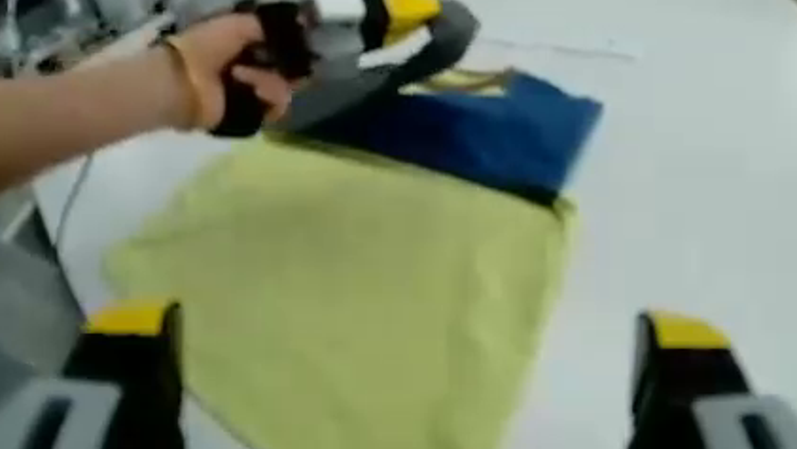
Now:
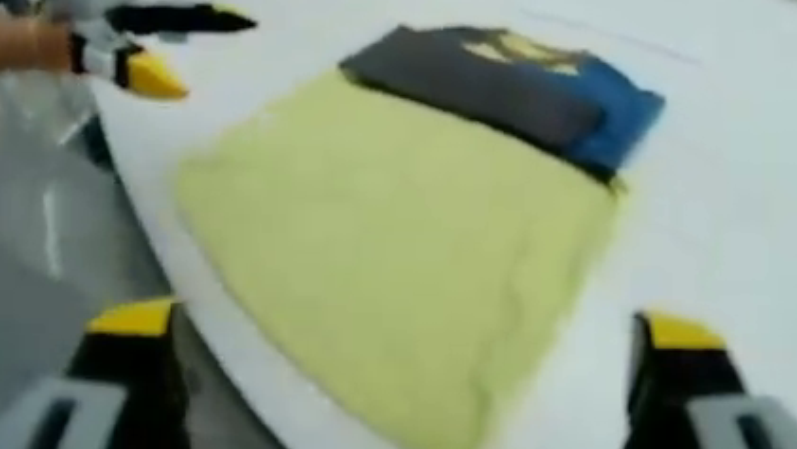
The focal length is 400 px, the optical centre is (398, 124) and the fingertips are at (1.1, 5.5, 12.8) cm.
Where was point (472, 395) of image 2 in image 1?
out of view
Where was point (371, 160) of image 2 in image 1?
[303, 223]
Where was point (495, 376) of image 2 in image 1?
[461, 428]
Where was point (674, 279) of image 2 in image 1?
[638, 287]
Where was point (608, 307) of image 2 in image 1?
[571, 333]
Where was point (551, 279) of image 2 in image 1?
[506, 317]
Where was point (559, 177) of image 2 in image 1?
[499, 208]
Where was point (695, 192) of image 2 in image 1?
[648, 194]
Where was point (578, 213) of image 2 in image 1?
[523, 242]
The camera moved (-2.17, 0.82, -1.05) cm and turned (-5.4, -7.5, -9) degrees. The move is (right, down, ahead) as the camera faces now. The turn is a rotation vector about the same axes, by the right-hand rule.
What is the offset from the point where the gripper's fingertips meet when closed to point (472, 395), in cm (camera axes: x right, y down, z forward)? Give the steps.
Match in image 1: out of view, so can't triangulate
Depth ~ 17.4 cm
Right of the camera ~ 3.9 cm
Down from the camera ~ 14.4 cm
From the fingertips = (right, down, depth) - fingertips = (3.9, 14.4, 17.4) - (1.1, 5.5, 12.8) = (2.8, 8.9, 4.6) cm
Between the fingers? no
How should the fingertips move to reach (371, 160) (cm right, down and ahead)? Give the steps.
Match in image 1: (303, 223)
Lens distortion: too large to triangulate
Depth ~ 34.1 cm
Right of the camera = (x - centre x) * depth / focal length = (371 - 398) * 34.1 / 400 = -2.3 cm
Down from the camera = (y - centre y) * depth / focal length = (160 - 124) * 34.1 / 400 = 3.1 cm
From the fingertips = (right, down, depth) - fingertips = (-2.3, 3.1, 34.1) - (1.1, 5.5, 12.8) = (-3.4, -2.4, 21.3) cm
Between the fingers? no
